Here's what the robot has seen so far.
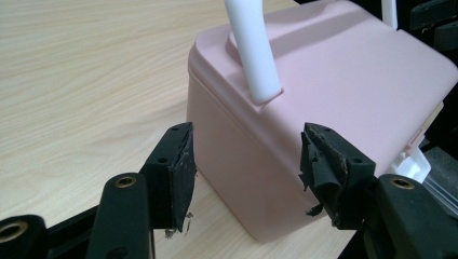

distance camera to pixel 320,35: 19.9 cm
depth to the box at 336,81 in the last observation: 17.2 cm
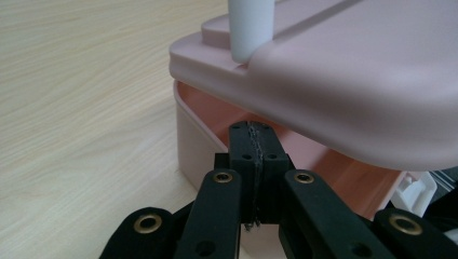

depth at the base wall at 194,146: 18.9 cm
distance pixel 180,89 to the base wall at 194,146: 4.7 cm
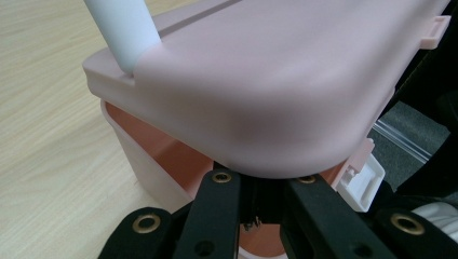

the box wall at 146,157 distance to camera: 14.3 cm
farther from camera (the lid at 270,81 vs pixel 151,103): Pixel 151,103
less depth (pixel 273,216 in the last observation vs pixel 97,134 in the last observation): Pixel 273,216 in the last observation
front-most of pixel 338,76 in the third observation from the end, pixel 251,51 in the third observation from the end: Pixel 251,51 in the third observation from the end
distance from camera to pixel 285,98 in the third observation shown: 6.6 cm
